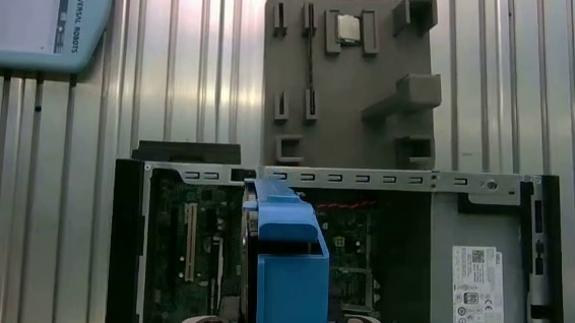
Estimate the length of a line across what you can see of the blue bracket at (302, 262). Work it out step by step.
True span ≈ 2.0 cm
Edges: (257, 266), (328, 260)
Span in pixels = √((328 - 257)² + (266 - 260)²) = 71 px
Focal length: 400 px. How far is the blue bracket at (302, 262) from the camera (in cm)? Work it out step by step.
Distance from the camera = focal length × true span / span in pixels = 400 × 2.0 / 71 = 11.3 cm
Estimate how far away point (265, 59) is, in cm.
50.1
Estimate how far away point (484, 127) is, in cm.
51.0
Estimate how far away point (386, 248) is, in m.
0.43
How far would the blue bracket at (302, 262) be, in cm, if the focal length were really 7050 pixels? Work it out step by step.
Distance from the camera = focal length × true span / span in pixels = 7050 × 2.0 / 71 = 198.6 cm
